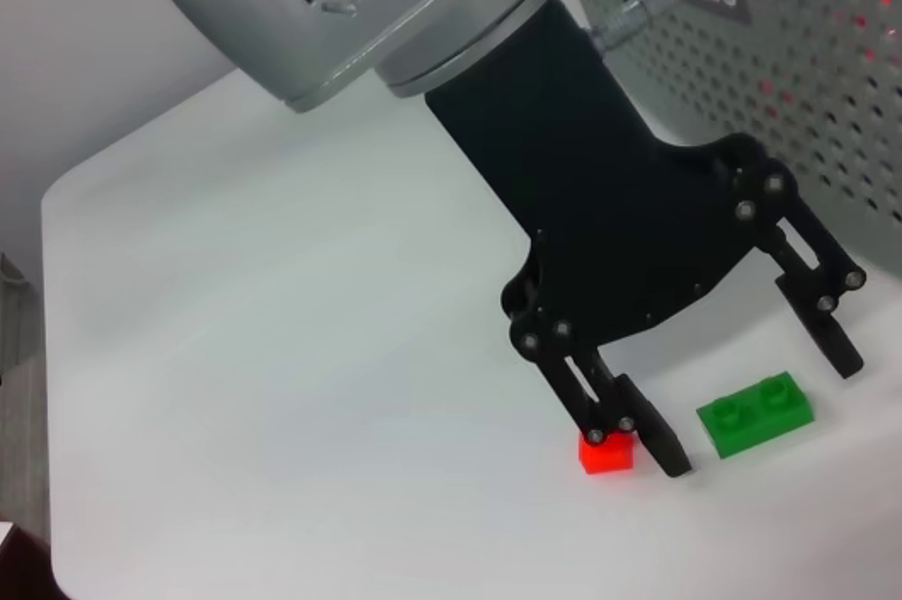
Input: What is the Euclidean distance between the red block @ [608, 452] and the green block @ [756, 415]?
Output: Going straight from the red block @ [608, 452] to the green block @ [756, 415] covers 4.8 cm.
Input: Tell me the width of the green block @ [756, 415] in the real world.
Output: Side to side, the width of the green block @ [756, 415] is about 1.8 cm.
Input: What's the distance from my viewpoint to the red block @ [608, 452]?
Output: The z-distance from the camera to the red block @ [608, 452] is 34.0 cm.
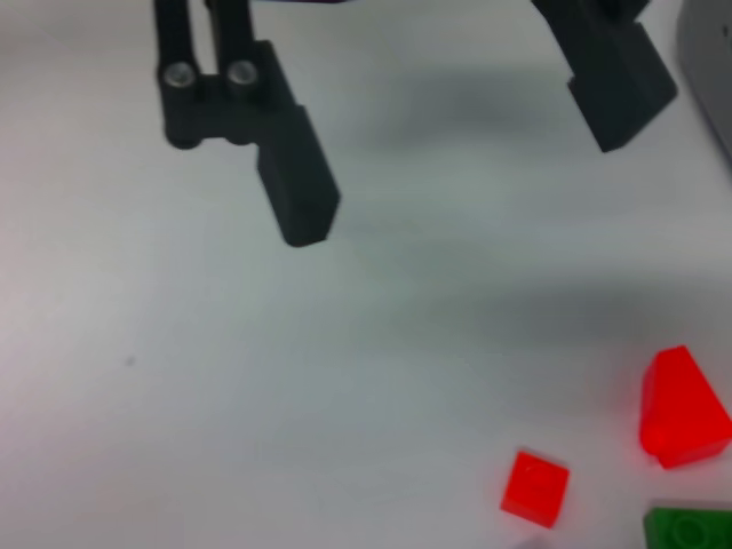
Input: What is the Euclidean distance between the small red block @ [534, 490] and the red wedge @ [684, 410]?
Output: Going straight from the small red block to the red wedge covers 5.0 cm.
Input: Tell me the width of the small red block in the real world.
Output: Side to side, the width of the small red block is about 1.6 cm.
Input: What's the distance from my viewpoint to the small red block?
Output: The z-distance from the camera to the small red block is 19.5 cm.
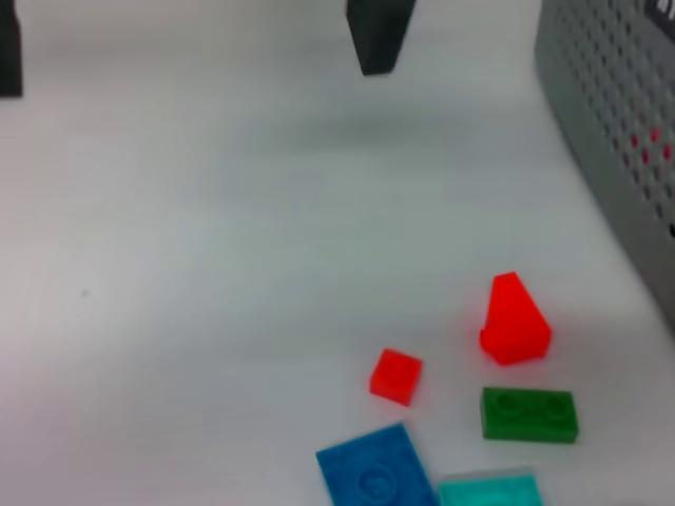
Input: What is the Euclidean distance between the red wedge @ [515, 320] and the green block @ [529, 412]?
Output: Going straight from the red wedge to the green block covers 3.5 cm.
Input: What's the distance from my viewpoint to the red wedge?
Output: The z-distance from the camera to the red wedge is 24.0 cm.
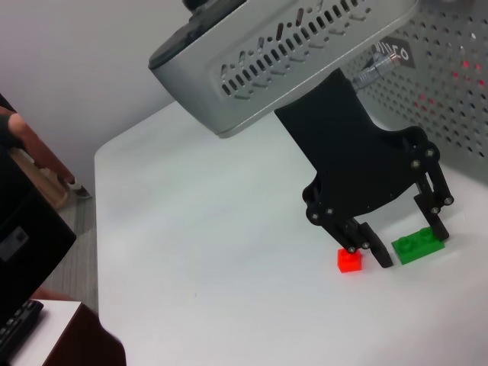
Input: What is the Euclidean distance between the green block @ [416, 244] and the red block @ [351, 259]?
Output: Going straight from the green block @ [416, 244] to the red block @ [351, 259] covers 4.6 cm.
Input: What's the distance from my viewpoint to the green block @ [416, 244]?
Output: The z-distance from the camera to the green block @ [416, 244] is 32.3 cm.
